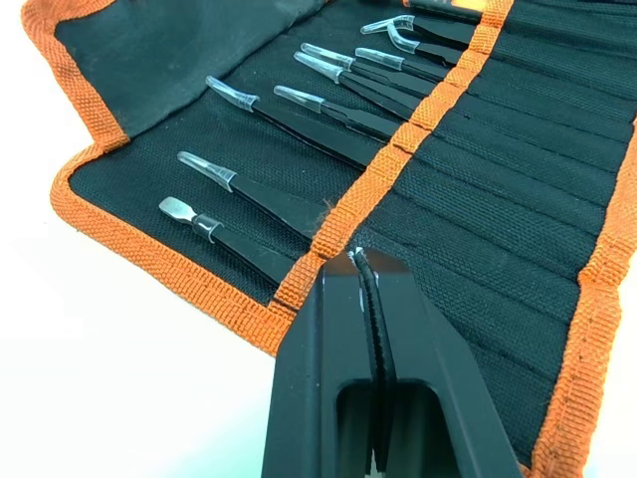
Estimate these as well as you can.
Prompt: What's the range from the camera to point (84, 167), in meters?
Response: Approx. 0.133 m.

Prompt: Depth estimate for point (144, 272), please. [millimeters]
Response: Approx. 113 mm.

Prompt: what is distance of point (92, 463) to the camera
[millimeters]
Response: Approx. 88 mm.

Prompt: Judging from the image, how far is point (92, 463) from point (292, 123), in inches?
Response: Approx. 4.4 in.

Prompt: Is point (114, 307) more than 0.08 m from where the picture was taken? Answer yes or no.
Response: Yes.

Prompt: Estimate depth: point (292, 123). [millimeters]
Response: Approx. 137 mm.

